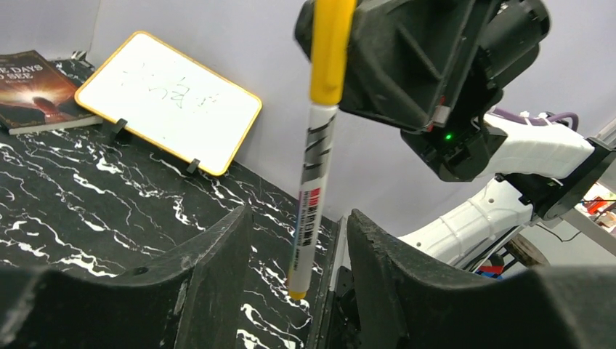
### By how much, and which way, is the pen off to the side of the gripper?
The left/right displacement of the pen relative to the tool tip is 0.9 cm to the right.

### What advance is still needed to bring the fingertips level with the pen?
Along where the gripper points, the separation between its tips and the pen is 1.3 cm.

